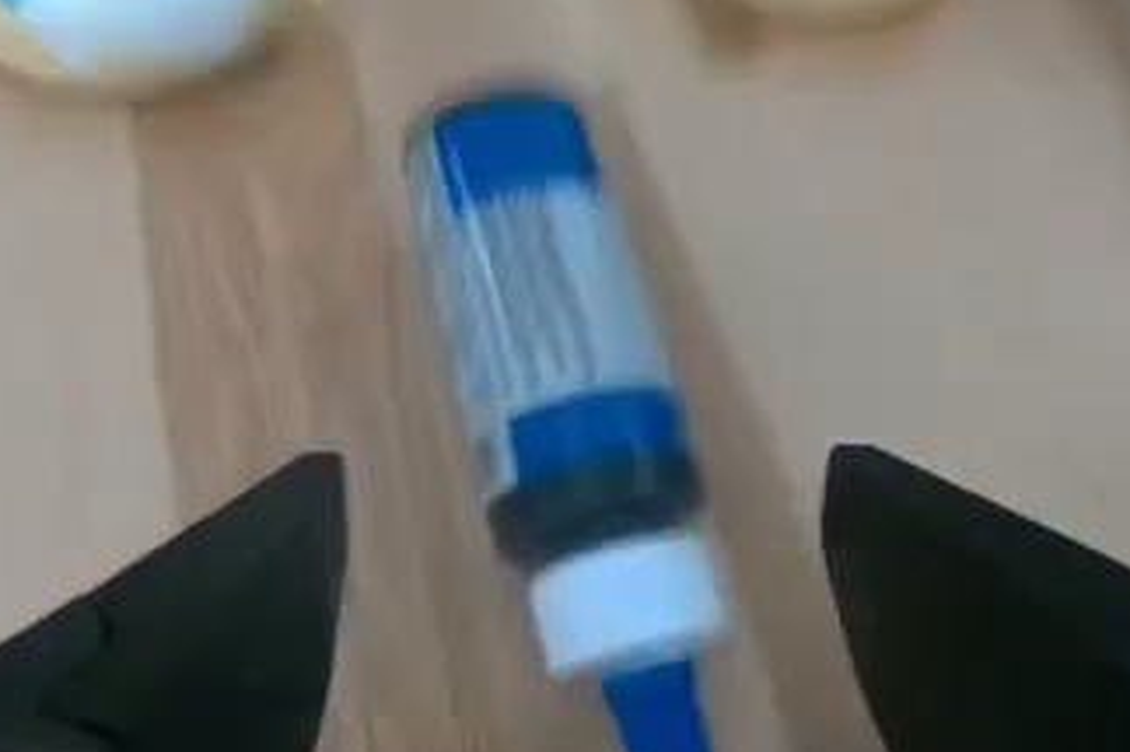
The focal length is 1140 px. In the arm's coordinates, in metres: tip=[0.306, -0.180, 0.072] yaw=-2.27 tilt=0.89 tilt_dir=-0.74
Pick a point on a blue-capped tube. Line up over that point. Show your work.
Blue-capped tube: pixel (561, 431)
Going straight down, the gripper lands at: (550, 646)
Offset right in the image ~ 0.000 m
Offset up in the image ~ 0.029 m
Image right, in the arm's axes = (cos(yaw), sin(yaw)) = (cos(-2.27), sin(-2.27)) = (-0.644, -0.765)
Image up, in the arm's axes = (-sin(yaw), cos(yaw)) = (0.765, -0.644)
Move = offset right * image right + offset up * image up = 0.000 * (-0.644, -0.765) + 0.029 * (0.765, -0.644) = (0.022, -0.019) m
Target = tip + move = (0.306, -0.180) + (0.022, -0.019) = (0.328, -0.199) m
Length of the move = sqrt(0.022**2 + (-0.019)**2) = 0.029 m
Lined up before the move (within 0.02 m)? 0.029 >= 0.02, so no
